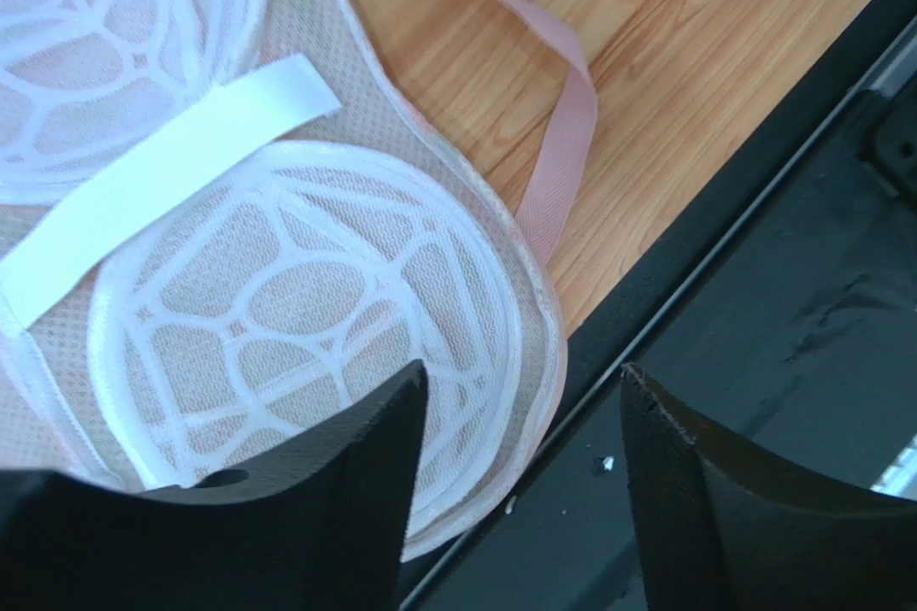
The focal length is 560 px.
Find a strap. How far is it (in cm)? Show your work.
Pixel: (280, 96)
Endpoints: (2, 292), (315, 70)
Span in the image = √((315 − 2)² + (292 − 70)²) = 384 px
Actual span ≈ 13.3 cm
Distance = focal length × actual span ÷ span in the image = 560 × 13.3 ÷ 384 = 19.4 cm
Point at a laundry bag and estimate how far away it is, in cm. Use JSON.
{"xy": [246, 244], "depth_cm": 20.4}
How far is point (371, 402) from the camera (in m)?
0.114
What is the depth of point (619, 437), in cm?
23.0
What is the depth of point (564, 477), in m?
0.230
